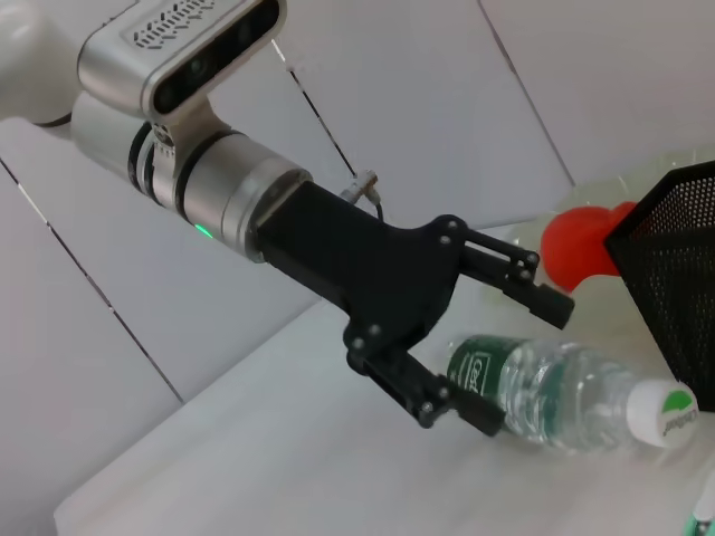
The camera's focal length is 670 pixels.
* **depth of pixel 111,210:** 89.2 centimetres.
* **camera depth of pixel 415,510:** 41.9 centimetres.
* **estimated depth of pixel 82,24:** 87.2 centimetres.
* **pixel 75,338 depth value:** 87.3 centimetres.
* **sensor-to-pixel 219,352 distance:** 96.1 centimetres.
